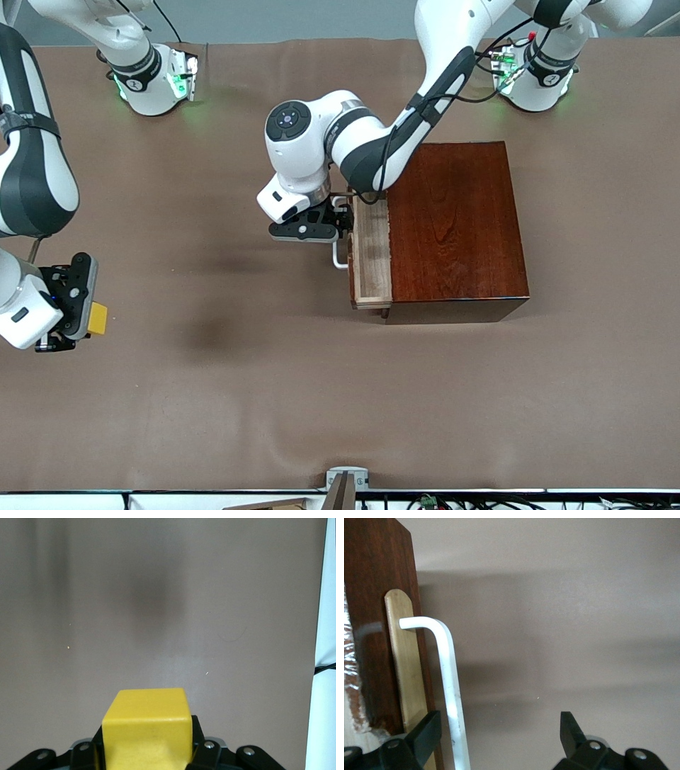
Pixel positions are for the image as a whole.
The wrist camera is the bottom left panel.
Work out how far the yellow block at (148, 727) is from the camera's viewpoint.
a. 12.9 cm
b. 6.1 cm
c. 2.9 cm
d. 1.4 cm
a
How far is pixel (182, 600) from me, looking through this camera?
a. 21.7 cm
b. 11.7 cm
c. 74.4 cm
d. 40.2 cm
d
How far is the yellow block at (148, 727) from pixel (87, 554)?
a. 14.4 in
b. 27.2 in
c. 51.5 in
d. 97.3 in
a
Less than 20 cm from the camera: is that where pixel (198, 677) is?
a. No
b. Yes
a
